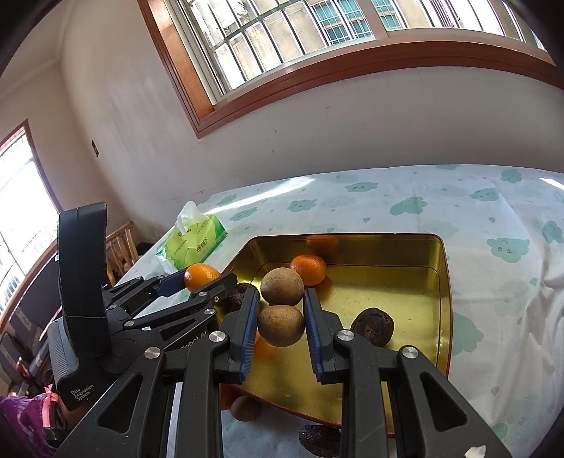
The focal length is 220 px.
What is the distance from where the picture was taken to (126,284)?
0.562ft

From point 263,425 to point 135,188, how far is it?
6.375ft

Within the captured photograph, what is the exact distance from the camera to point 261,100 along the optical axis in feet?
1.850

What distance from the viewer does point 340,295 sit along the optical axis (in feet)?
0.737

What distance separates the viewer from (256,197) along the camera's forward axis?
0.552m

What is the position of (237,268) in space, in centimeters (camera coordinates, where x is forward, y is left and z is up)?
(27.0, 5.5, -3.7)

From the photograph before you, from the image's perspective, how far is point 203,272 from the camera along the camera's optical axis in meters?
0.190

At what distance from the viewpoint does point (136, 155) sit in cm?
116.2

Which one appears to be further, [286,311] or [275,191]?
[275,191]

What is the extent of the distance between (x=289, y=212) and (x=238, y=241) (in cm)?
11.4

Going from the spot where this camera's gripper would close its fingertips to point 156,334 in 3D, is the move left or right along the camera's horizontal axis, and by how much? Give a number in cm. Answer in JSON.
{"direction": "left", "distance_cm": 7.5}

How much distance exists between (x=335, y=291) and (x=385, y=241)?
78 millimetres

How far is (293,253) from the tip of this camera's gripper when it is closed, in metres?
0.153

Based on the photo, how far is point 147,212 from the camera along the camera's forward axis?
168.3 cm

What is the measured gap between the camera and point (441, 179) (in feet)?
1.029

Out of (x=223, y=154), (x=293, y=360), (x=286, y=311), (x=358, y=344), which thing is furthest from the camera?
(x=223, y=154)

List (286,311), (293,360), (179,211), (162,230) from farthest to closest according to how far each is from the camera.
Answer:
(162,230) > (179,211) > (293,360) > (286,311)

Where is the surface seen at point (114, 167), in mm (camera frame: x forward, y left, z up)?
(1514, 1565, 688)

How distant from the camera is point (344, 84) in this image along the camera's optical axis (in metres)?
0.431

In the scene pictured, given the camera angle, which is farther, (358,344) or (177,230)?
(177,230)

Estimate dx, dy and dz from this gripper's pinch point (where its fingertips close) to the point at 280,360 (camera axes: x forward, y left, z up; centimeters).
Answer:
(5.8, 0.1, -8.1)

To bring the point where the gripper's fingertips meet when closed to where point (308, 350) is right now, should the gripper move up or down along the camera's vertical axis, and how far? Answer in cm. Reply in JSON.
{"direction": "down", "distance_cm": 6.9}

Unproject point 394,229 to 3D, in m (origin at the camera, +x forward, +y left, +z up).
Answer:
(0.273, -0.158, 0.015)

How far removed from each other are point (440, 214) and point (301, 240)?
21.1 centimetres

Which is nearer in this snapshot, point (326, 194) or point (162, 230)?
point (326, 194)

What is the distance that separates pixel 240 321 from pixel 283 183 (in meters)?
0.502

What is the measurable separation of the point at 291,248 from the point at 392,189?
0.227 metres
